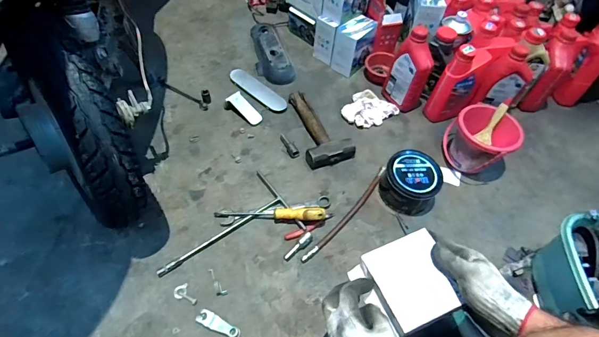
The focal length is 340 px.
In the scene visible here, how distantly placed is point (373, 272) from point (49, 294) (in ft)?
2.11

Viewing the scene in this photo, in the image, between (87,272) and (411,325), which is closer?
(411,325)

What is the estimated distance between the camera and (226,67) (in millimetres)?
1114

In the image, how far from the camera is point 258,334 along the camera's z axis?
0.64m

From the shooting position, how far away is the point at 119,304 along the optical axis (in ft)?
2.19

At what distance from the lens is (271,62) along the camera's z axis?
109.0cm

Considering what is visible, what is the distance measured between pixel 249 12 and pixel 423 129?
815 millimetres

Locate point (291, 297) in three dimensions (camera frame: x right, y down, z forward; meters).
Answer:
(-0.017, 0.262, 0.687)

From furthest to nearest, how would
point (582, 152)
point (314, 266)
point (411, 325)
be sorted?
point (582, 152) → point (314, 266) → point (411, 325)

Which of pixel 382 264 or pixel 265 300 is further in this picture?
pixel 265 300

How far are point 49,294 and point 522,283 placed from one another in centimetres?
99.2

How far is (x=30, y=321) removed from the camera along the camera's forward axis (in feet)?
2.11

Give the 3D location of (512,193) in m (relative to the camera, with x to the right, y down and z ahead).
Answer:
(0.557, 0.066, 0.889)

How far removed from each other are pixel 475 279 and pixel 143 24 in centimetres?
145.7

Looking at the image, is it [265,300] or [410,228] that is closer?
[265,300]

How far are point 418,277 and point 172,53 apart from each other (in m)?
1.05

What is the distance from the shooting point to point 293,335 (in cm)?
64.8

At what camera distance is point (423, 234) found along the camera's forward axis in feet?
1.57

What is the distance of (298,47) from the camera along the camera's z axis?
4.139ft

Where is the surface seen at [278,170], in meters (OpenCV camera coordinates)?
(-0.054, 0.006, 0.872)

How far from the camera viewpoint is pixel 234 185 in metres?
0.84

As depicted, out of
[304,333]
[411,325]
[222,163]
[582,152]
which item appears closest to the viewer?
[411,325]

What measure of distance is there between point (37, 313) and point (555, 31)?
145.4cm
